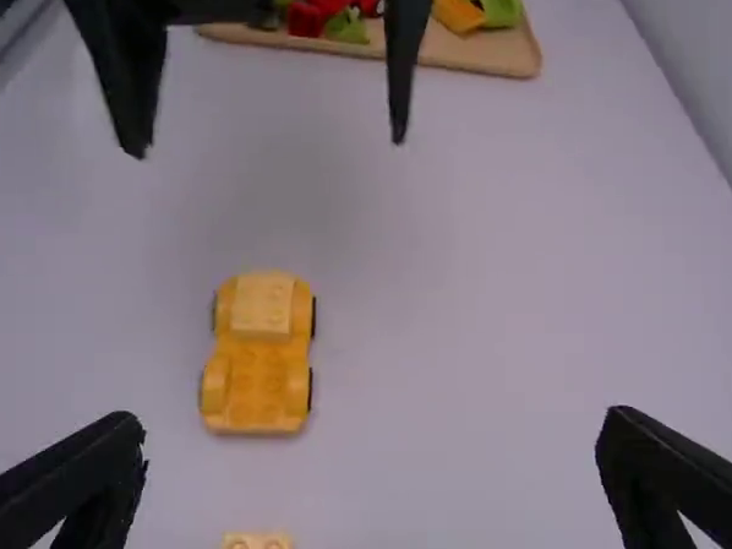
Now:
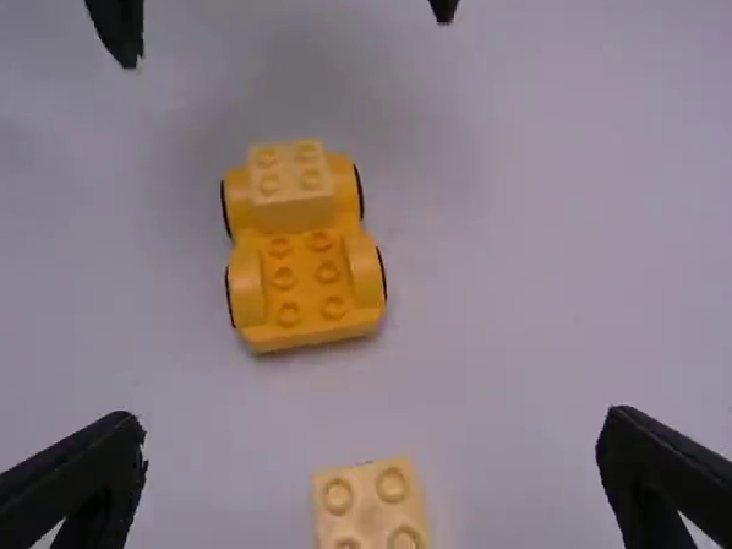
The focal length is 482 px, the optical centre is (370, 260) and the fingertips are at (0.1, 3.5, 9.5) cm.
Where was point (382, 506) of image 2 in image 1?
out of view
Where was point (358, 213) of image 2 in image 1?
[308, 338]
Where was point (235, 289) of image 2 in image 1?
[206, 384]
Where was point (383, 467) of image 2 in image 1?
[270, 540]
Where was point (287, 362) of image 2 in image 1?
[233, 443]
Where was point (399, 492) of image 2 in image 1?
out of view
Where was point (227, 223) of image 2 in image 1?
[213, 325]
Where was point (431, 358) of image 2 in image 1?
[332, 460]
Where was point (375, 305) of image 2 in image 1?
[299, 417]
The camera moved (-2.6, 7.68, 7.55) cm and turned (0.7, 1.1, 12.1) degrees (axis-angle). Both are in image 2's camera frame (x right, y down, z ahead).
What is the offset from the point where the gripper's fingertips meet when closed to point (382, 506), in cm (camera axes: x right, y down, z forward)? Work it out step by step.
Match in image 1: out of view, so can't triangulate
Estimated depth ≈ 13.7 cm
Right of the camera = (x - centre x) × depth / focal length = (382 - 370) × 13.7 / 482 = 0.3 cm
Down from the camera = (y - centre y) × depth / focal length = (506 - 260) × 13.7 / 482 = 7.0 cm
From the fingertips = (right, down, depth) - fingertips = (0.3, 7.0, 13.7) - (0.1, 3.5, 9.5) = (0.2, 3.5, 4.2) cm
Between the fingers? no
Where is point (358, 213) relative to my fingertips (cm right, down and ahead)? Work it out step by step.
Match in image 1: (308, 338)
Lens distortion: small
With the camera's turn undone = (308, 338) rotated by (-0.7, -1.1, -12.1) degrees = (317, 357)
Shift in y = 357 - 213 = 144 px
Pixels from centre = 357 - 260 = 97 px
Depth = (focal length × move down - pixels from centre × move ahead) / shift = (482 × 7.68 - 97 × 7.55) / 144 = (3701.76 - 732.35) / 144 = 2969.41 / 144 = 20.6 cm
Right of the camera = (x - centre x) × depth / focal length = (358 - 370) × 20.6 / 482 = -0.5 cm
Down from the camera = (y - centre y) × depth / focal length = (213 - 260) × 20.6 / 482 = -2.0 cm
From the fingertips = (right, down, depth) - fingertips = (-0.5, -2.0, 20.6) - (0.1, 3.5, 9.5) = (-0.6, -5.5, 11.1) cm
Between the fingers? no
